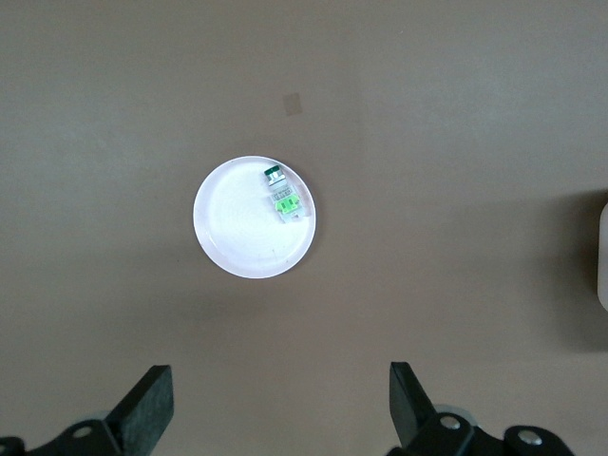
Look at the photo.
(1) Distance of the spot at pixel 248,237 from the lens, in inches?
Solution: ~22 in
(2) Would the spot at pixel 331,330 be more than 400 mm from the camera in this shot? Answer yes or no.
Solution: yes
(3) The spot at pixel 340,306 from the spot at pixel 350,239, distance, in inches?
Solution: ~4 in
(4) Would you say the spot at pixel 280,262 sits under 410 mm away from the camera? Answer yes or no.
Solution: no
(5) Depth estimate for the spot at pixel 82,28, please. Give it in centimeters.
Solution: ~53 cm
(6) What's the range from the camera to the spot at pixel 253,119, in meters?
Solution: ~0.54 m
